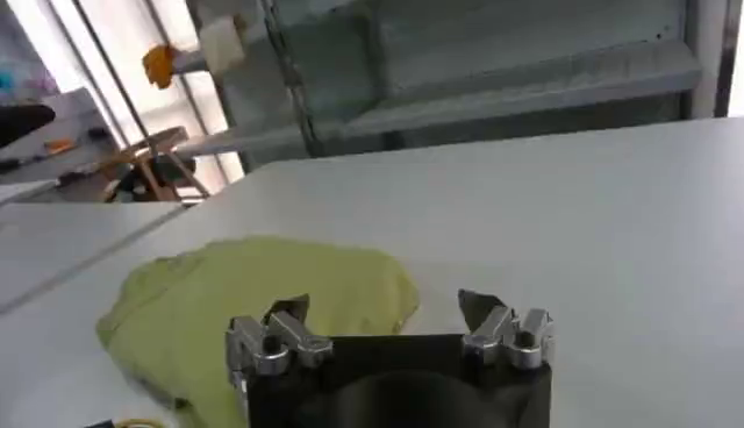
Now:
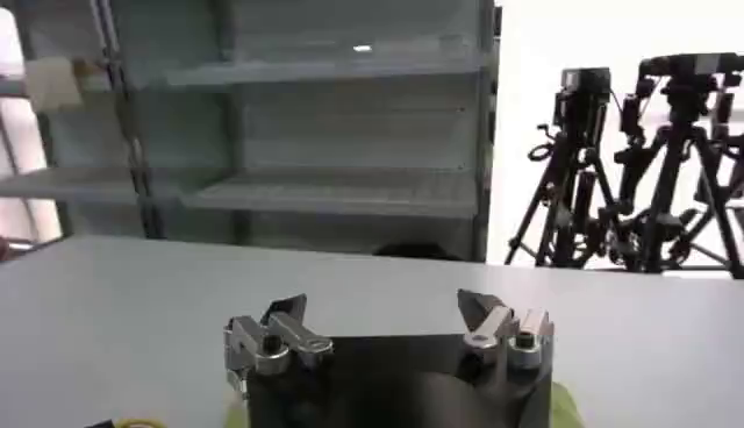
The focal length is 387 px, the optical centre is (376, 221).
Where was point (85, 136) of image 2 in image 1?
[252, 93]
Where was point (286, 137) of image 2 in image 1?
[431, 49]
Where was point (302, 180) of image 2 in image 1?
[456, 91]
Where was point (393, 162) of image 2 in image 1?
[561, 49]
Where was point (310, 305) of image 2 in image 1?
[518, 187]
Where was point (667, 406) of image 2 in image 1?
out of view
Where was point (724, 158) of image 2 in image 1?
out of view
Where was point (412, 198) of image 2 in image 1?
[596, 81]
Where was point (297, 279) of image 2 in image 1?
[491, 166]
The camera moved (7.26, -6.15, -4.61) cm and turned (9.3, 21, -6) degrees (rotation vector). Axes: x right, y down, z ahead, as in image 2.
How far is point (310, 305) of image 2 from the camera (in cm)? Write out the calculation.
Match in image 1: (518, 187)
Lens distortion: small
Corrected for the turn = (518, 187) rotated by (-9.3, -21, 6) degrees = (370, 258)
Parallax in x = 370 - 310 = 60 px
Pixels from centre = 370 - 376 = -6 px
Depth = (focal length × move right - pixels from centre × move ahead) / parallax = (387 × 7.26 - (-6) × (-4.61)) / 60 = (2809.62 - 27.66) / 60 = 2781.96 / 60 = 46.4 cm
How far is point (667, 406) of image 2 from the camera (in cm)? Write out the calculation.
Match in image 1: out of view, so can't triangulate
Depth by eye ≈ 30.5 cm
